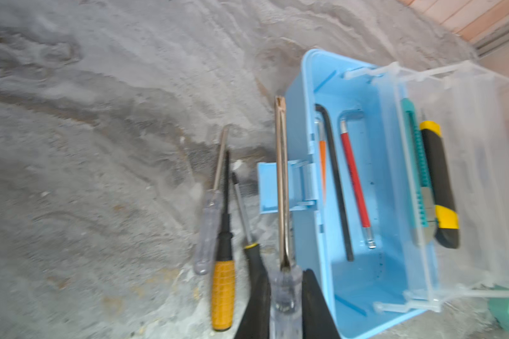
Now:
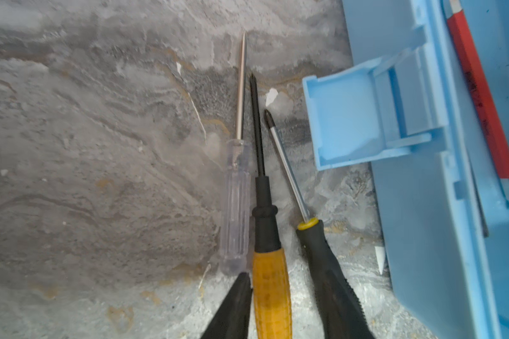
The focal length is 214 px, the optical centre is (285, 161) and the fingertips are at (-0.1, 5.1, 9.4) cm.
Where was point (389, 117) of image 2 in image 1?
[298, 190]
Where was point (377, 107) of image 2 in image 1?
[294, 183]
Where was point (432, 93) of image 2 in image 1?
[312, 184]
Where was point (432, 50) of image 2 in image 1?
[314, 166]
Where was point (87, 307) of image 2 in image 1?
[88, 296]
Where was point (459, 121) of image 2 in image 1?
[322, 198]
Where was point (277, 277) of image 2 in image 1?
[229, 276]
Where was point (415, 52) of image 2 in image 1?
[308, 165]
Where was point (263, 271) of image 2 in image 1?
[221, 271]
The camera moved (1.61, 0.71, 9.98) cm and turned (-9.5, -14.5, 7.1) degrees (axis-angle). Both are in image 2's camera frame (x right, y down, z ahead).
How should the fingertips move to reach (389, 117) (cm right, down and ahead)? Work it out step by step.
Same point in image 1: (298, 190)
Lens distortion: small
With the camera's turn undone = (298, 190) rotated by (9.5, 14.5, -7.1) degrees = (356, 149)
Parallax in x = 356 - 389 = -33 px
Pixels from centre = 356 - 285 = 71 px
Depth = (focal length · move right - pixels from centre · move ahead) / parallax = (214 · 1.61 - 71 · 9.98) / (-33) = (344.54 - 708.58) / (-33) = -364.04 / (-33) = 11.0 cm
Right of the camera ≈ 5.4 cm
Down from the camera ≈ -2.1 cm
From the fingertips = (right, down, depth) - fingertips = (5.4, -2.1, 11.0) - (-0.1, 5.1, 9.4) = (5.5, -7.2, 1.6) cm
Between the fingers? no
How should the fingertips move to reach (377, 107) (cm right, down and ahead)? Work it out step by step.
Same point in image 1: (294, 183)
Lens distortion: small, but non-square pixels can throw off triangulation
Estimated depth ≈ 11.6 cm
Right of the camera ≈ 5.0 cm
Down from the camera ≈ -2.7 cm
From the fingertips = (right, down, depth) - fingertips = (5.0, -2.7, 11.6) - (-0.1, 5.1, 9.4) = (5.1, -7.8, 2.2) cm
Between the fingers? no
